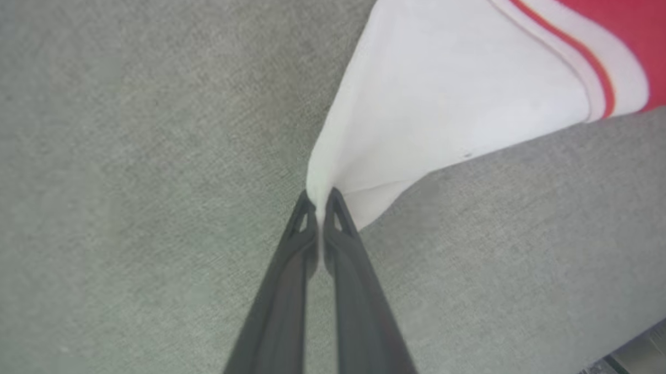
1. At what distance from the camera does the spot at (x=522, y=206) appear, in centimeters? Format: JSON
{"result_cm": 12.8}
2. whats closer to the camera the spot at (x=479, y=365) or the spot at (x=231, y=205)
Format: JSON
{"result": "spot at (x=231, y=205)"}
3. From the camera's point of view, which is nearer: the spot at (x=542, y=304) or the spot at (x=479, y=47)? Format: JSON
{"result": "spot at (x=479, y=47)"}
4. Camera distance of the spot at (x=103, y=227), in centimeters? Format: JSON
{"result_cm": 12.8}
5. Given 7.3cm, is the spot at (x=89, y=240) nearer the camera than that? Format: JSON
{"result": false}
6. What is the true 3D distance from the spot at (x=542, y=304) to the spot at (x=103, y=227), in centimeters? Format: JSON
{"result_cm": 23.2}
